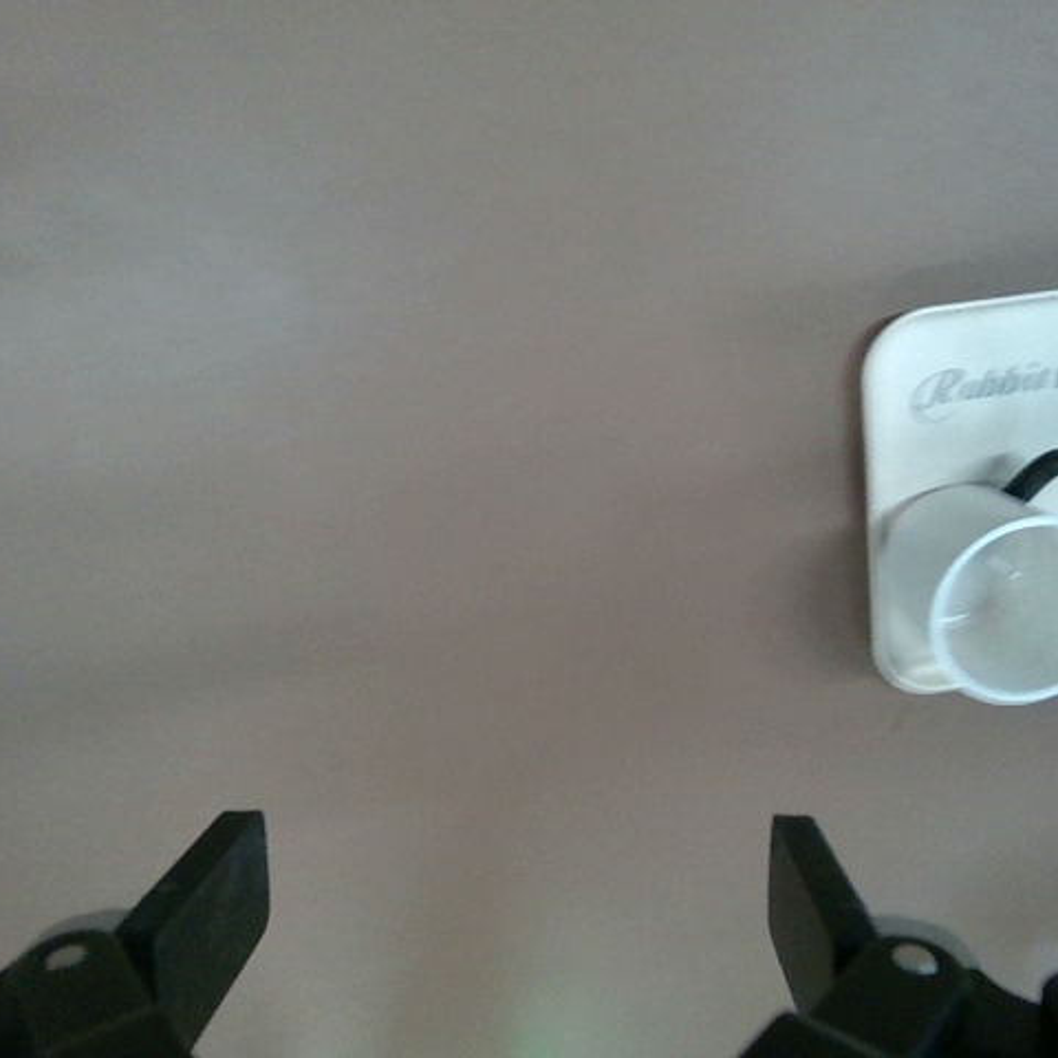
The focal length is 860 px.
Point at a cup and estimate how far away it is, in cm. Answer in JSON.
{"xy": [1012, 596], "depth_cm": 49.0}
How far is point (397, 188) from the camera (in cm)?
43.1
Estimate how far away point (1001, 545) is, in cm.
48.4
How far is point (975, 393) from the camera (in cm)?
46.0
